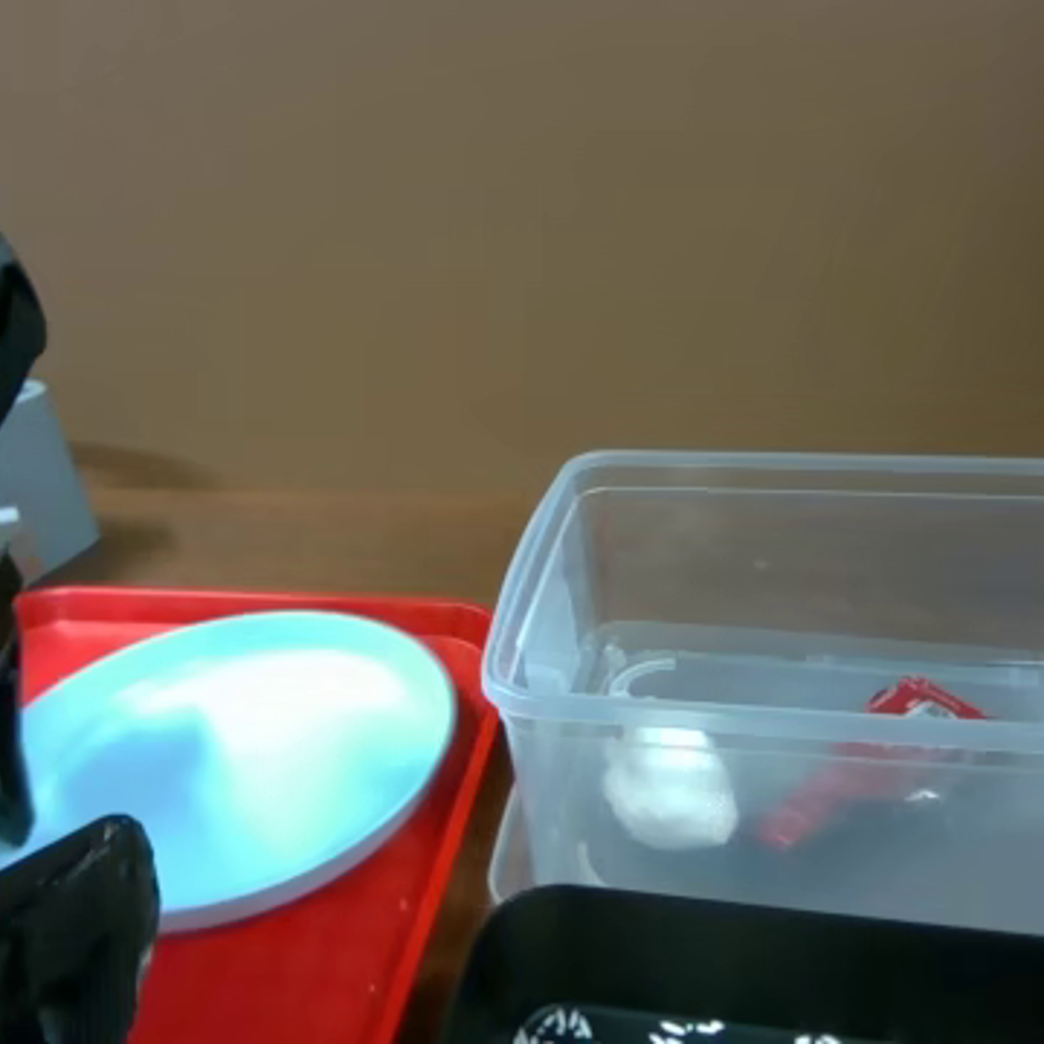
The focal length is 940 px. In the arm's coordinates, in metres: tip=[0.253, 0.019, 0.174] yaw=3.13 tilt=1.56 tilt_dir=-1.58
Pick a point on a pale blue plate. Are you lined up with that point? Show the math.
Pale blue plate: at (250, 729)
Spot straight below the gripper: below the image
Error right in the image ≈ -0.160 m
Error up in the image ≈ 0.254 m
Image right, in the arm's axes = (cos(yaw), sin(yaw)) = (cos(3.13), sin(3.13)) = (-1.000, 0.012)
Image up, in the arm's axes = (-sin(yaw), cos(yaw)) = (-0.012, -1.000)
Move = error right * image right + error up * image up = -0.160 * (-1.000, 0.012) + 0.254 * (-0.012, -1.000) = (0.157, -0.256) m
Target = tip + move = (0.253, 0.019) + (0.157, -0.256) = (0.410, -0.237) m
Length of the move = sqrt(0.157^2 + (-0.256)^2) = 0.300 m
Lined up (within 0.02 m)? 0.300 >= 0.02, so no
